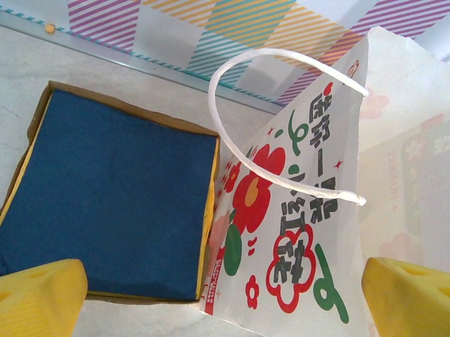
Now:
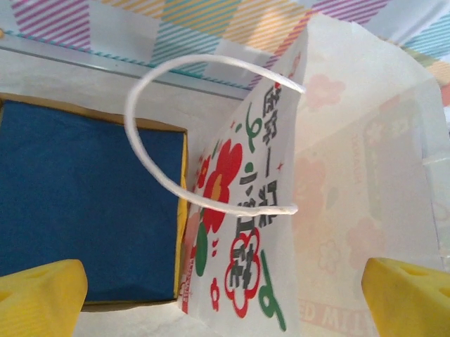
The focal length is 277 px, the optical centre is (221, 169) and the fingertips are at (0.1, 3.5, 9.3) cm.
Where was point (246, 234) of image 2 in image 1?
[293, 232]
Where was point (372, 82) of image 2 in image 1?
[417, 99]
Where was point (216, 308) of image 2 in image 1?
[254, 306]
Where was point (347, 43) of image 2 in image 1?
[400, 58]
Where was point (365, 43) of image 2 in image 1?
[417, 60]
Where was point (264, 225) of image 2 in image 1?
[319, 221]
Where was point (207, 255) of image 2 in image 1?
[242, 254]
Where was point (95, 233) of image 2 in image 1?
[122, 226]
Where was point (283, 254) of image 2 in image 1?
[346, 245]
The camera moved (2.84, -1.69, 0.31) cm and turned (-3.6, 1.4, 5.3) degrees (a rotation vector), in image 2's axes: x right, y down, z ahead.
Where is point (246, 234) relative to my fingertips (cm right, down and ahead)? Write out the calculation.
Match in image 1: (293, 232)
Lens distortion: small
Corrected for the turn = (293, 232) rotated by (3.6, -1.4, -5.3) degrees = (290, 207)
Shift in x = 290 - 246 = 44 px
Pixels from centre = 290 - 221 = 69 px
Depth = (focal length * move right - pixels from centre * move ahead) / shift = (277 * 2.84 - 69 * 0.31) / 44 = (786.68 - 21.39) / 44 = 765.29 / 44 = 17.4 cm
Right of the camera = (x - centre x) * depth / focal length = (246 - 221) * 17.4 / 277 = 1.6 cm
Down from the camera = (y - centre y) * depth / focal length = (234 - 169) * 17.4 / 277 = 4.1 cm
From the fingertips = (right, down, depth) - fingertips = (1.6, 4.1, 17.4) - (0.1, 3.5, 9.3) = (1.5, 0.6, 8.1) cm
Would the fingertips close on that exact spot? no
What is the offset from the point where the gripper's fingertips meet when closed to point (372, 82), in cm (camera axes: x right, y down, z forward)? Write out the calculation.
Match in image 1: (417, 99)
Lens distortion: small
Corrected for the turn = (417, 99) rotated by (3.6, -1.4, -5.3) degrees = (403, 64)
Shift in x = 403 - 372 = 31 px
Pixels from centre = 403 - 221 = 182 px
Depth = (focal length * move right - pixels from centre * move ahead) / shift = (277 * 2.84 - 182 * 0.31) / 31 = (786.68 - 56.42) / 31 = 730.26 / 31 = 23.6 cm
Right of the camera ≈ 13.0 cm
Down from the camera ≈ -7.5 cm
From the fingertips = (right, down, depth) - fingertips = (13.0, -7.5, 23.6) - (0.1, 3.5, 9.3) = (12.9, -11.0, 14.3) cm
Would the fingertips close on that exact spot? no
